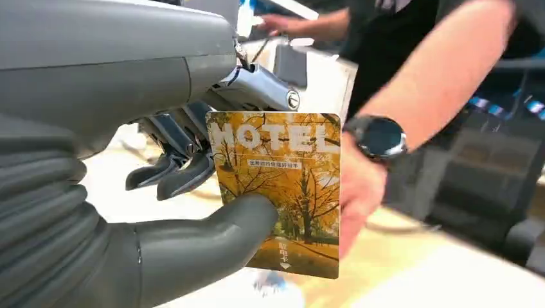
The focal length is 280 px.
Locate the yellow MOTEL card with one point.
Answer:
(279, 193)

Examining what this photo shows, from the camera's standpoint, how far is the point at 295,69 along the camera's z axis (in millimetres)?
444

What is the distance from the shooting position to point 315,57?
0.506 meters

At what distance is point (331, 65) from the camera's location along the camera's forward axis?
53.0 centimetres
